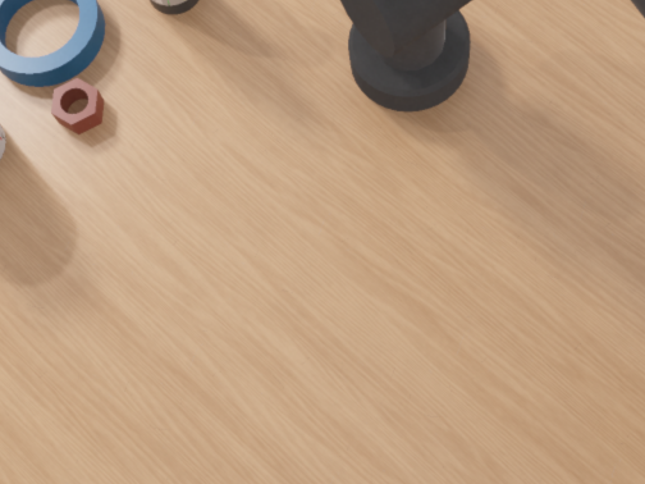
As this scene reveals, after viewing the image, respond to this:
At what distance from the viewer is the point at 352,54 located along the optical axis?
871 mm

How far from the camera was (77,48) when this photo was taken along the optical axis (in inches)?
35.79

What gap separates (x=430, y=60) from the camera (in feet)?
2.803

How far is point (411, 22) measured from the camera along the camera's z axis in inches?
30.15

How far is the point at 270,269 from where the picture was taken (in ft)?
2.785

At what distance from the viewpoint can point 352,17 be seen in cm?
81.7

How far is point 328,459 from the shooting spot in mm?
792
